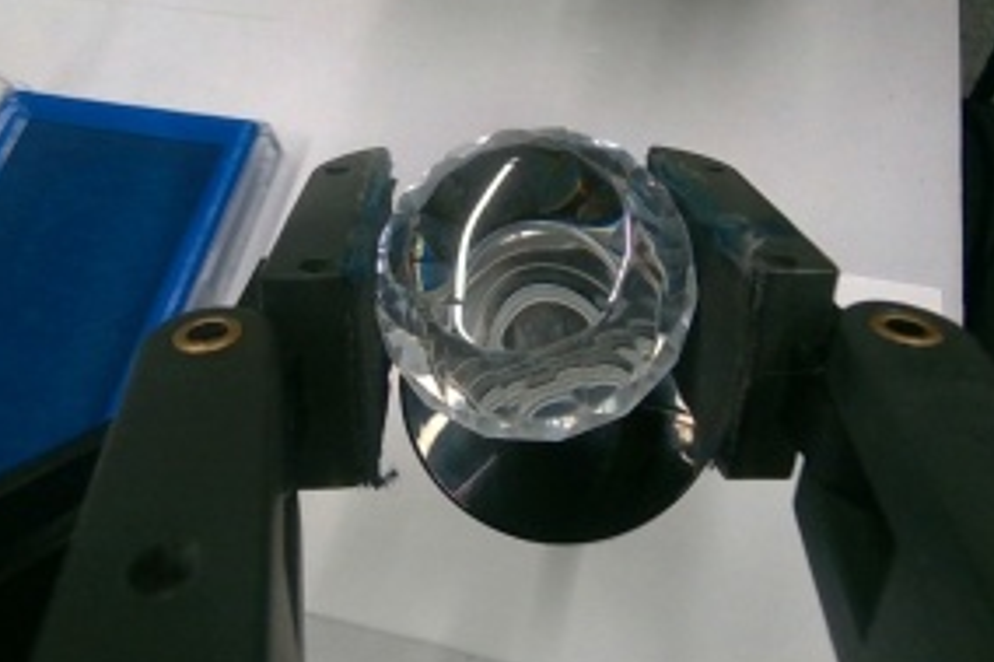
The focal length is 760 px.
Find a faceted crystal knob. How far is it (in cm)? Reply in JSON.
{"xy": [533, 257], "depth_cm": 9.0}
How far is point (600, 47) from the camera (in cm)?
23.3
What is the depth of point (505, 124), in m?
0.224
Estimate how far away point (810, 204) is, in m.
0.203
